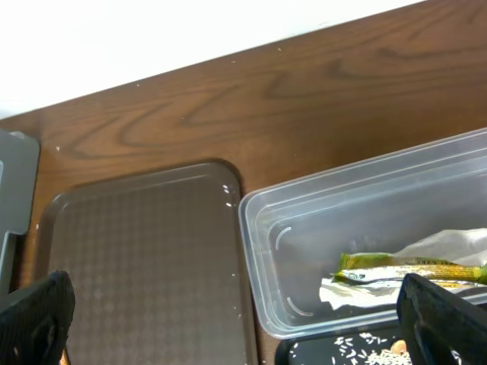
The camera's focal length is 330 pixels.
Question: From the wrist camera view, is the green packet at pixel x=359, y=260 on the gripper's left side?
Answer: No.

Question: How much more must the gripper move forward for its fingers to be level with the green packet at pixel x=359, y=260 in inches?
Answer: 8.0 inches.

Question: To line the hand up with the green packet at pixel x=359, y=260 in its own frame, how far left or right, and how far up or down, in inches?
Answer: 5.2 inches right and 5.7 inches down.

